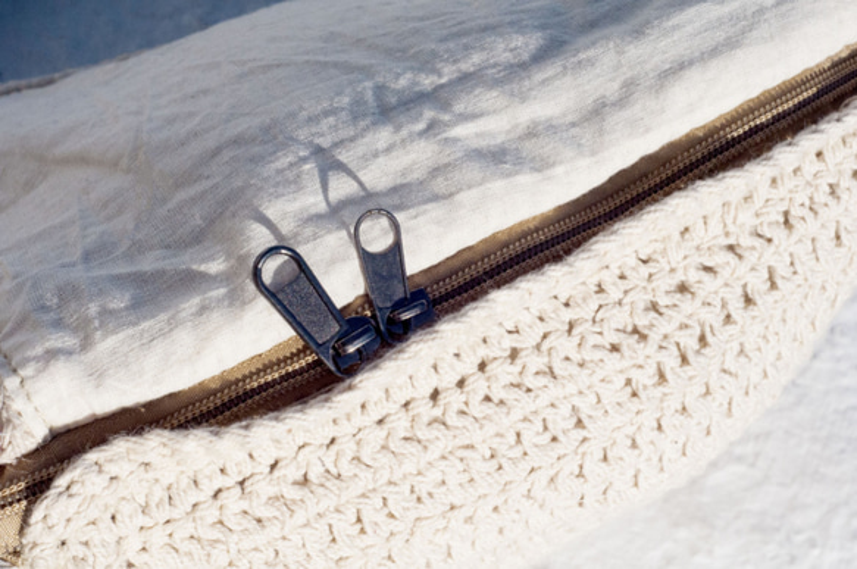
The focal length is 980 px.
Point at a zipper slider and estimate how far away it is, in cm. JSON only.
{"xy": [388, 277], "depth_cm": 23.7}
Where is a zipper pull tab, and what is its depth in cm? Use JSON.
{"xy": [313, 312], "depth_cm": 23.1}
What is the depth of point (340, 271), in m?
0.233
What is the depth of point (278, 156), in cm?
24.5
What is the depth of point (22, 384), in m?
0.219
